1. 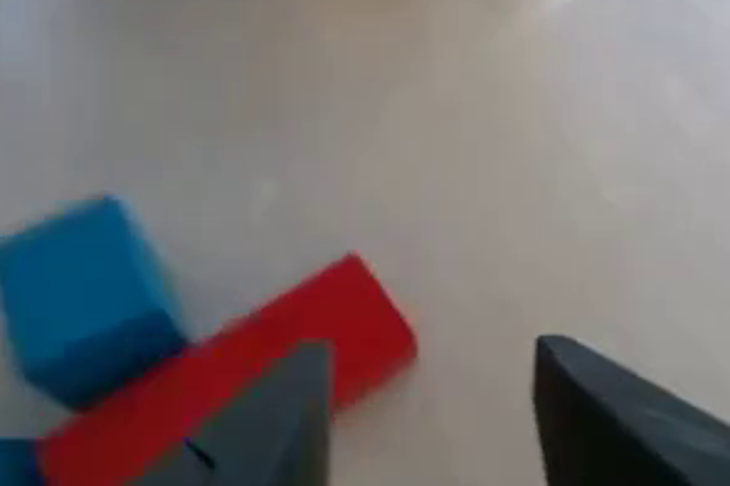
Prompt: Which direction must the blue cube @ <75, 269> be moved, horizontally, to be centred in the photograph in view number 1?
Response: Right

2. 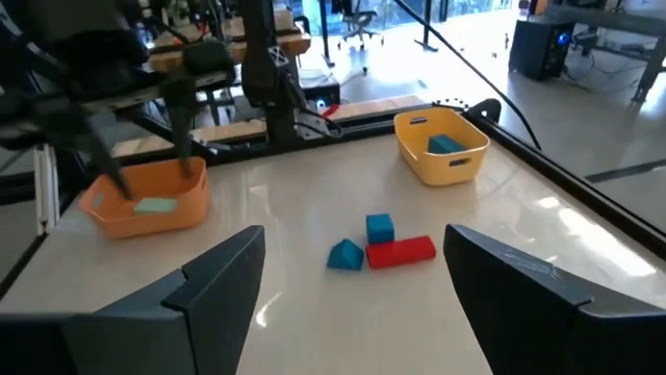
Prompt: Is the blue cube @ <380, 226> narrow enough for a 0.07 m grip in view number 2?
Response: Yes

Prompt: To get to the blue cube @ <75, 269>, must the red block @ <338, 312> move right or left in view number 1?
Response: Left

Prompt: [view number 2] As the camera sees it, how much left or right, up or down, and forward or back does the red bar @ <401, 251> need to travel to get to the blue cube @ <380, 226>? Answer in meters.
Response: Left 0.022 m; up 0.027 m; forward 0.011 m

